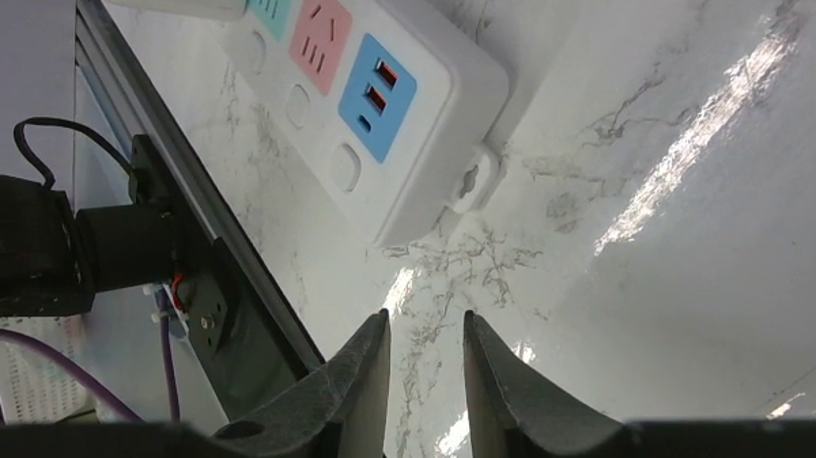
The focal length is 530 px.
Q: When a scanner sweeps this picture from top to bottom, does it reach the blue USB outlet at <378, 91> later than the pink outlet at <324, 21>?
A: Yes
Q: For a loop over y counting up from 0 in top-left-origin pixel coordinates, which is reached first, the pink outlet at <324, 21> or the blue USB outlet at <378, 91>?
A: The pink outlet
